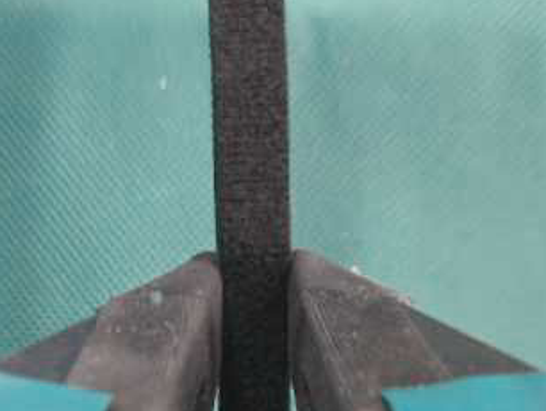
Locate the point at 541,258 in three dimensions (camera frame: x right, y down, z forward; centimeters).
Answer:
(5.3, 1.0, 22.8)

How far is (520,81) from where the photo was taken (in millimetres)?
231

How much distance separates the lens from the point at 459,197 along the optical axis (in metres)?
0.228

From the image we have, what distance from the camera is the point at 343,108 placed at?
229mm

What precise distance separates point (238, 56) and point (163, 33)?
0.086 m

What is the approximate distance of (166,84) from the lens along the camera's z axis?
0.228 meters

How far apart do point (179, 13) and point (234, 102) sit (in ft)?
0.287

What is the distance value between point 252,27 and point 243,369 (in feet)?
0.146

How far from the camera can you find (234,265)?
14.8cm

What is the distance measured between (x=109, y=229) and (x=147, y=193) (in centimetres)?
1.0

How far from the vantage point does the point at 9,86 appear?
8.92 inches

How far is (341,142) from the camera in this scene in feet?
0.749

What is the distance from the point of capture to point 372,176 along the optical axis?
22.8 centimetres

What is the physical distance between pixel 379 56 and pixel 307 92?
0.053 feet

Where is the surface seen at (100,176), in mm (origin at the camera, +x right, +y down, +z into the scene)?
(-34, -6, 226)

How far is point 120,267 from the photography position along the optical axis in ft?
0.736

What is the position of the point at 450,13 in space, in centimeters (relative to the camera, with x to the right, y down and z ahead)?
(3.6, -3.9, 23.1)

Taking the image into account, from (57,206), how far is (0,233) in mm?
13
